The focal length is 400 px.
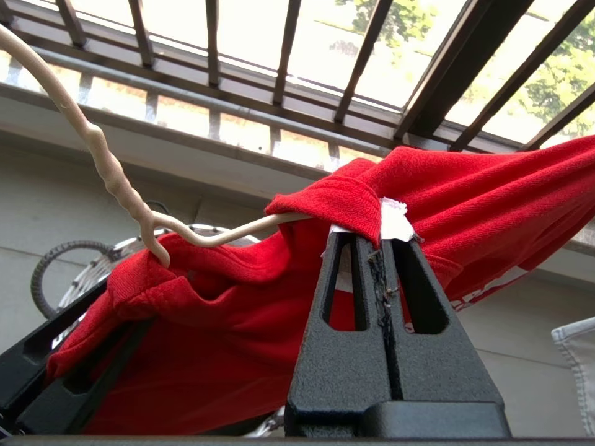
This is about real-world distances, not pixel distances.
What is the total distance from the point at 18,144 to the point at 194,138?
54.9cm

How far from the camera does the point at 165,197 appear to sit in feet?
3.568

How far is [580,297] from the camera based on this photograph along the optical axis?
3.617 feet

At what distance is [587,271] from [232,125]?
0.955m

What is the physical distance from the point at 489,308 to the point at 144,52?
103.0cm

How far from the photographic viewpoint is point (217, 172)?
0.984 metres

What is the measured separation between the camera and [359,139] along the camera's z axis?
33.54 inches

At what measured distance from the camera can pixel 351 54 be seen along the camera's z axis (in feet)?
2.557

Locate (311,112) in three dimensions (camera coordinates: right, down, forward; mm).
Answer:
(30, -231, 838)

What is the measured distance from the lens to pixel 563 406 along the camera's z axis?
3.201ft

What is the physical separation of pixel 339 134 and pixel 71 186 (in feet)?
2.312

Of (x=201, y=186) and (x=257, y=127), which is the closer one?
(x=257, y=127)

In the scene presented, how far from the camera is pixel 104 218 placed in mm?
1047

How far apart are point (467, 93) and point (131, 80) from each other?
68.5cm

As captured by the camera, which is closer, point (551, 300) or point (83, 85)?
point (83, 85)

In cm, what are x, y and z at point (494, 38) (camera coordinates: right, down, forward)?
(33.1, -31.1, 64.5)

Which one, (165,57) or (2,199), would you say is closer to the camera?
(165,57)

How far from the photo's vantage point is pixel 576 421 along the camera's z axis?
966 mm

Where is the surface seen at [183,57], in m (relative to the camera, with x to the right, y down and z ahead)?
(-0.233, -0.340, 0.848)

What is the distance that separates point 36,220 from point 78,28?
48.1 centimetres

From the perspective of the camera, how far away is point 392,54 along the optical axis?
785mm
